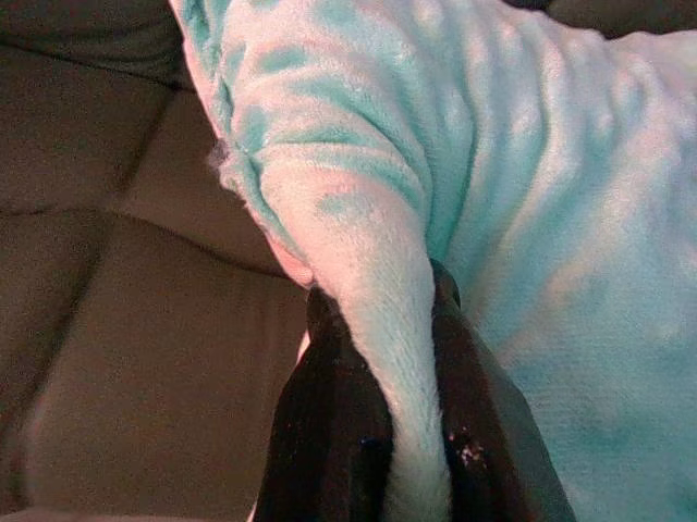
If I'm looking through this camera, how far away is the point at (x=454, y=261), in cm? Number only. 10.9
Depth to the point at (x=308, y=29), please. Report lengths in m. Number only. 0.109
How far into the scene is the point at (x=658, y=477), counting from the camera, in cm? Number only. 9.2
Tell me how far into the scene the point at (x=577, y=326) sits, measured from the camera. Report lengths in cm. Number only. 9.7
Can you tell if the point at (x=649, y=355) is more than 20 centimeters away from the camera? No.
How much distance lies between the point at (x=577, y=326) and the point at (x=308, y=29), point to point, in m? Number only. 0.095
